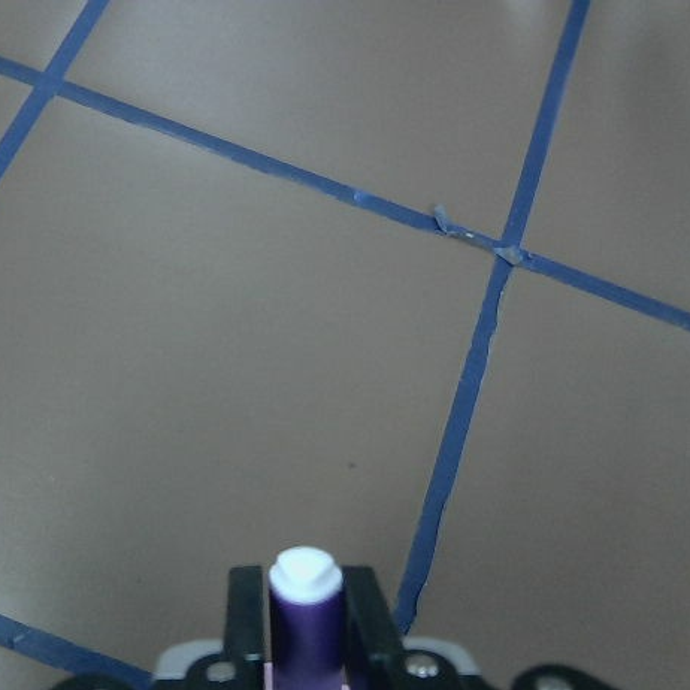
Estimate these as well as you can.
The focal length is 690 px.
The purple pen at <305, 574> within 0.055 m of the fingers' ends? yes
